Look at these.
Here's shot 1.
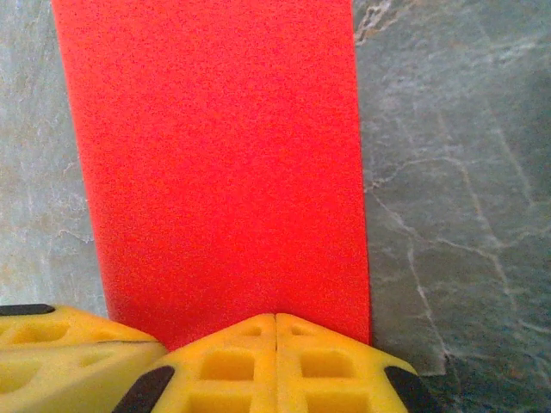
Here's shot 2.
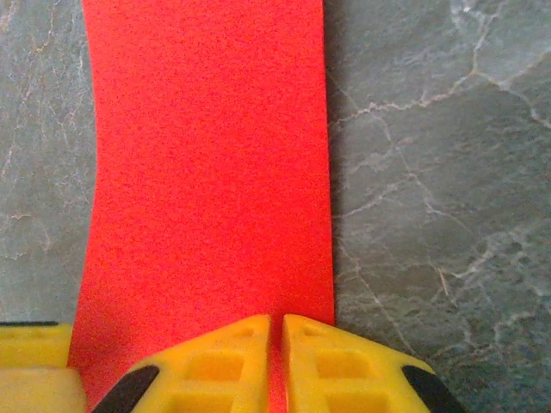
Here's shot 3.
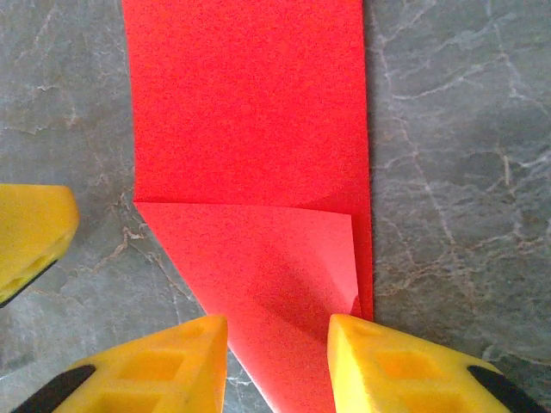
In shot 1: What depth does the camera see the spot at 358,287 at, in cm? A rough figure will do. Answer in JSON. {"value_cm": 7}
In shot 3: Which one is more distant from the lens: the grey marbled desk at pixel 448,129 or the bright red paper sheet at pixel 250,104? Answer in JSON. {"value": "bright red paper sheet"}
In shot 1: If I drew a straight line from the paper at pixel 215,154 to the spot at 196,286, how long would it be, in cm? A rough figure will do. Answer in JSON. {"value_cm": 4}
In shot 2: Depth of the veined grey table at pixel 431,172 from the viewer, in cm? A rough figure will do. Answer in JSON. {"value_cm": 7}
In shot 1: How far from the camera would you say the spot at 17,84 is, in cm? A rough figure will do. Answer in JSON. {"value_cm": 23}
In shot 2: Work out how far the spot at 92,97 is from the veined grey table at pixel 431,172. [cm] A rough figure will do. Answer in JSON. {"value_cm": 12}
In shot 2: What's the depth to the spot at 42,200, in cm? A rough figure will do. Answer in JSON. {"value_cm": 16}
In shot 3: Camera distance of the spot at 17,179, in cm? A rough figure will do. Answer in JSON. {"value_cm": 21}
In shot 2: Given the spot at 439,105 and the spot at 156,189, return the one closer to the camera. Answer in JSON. {"value": "spot at 439,105"}
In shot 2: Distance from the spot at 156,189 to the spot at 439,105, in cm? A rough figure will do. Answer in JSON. {"value_cm": 8}
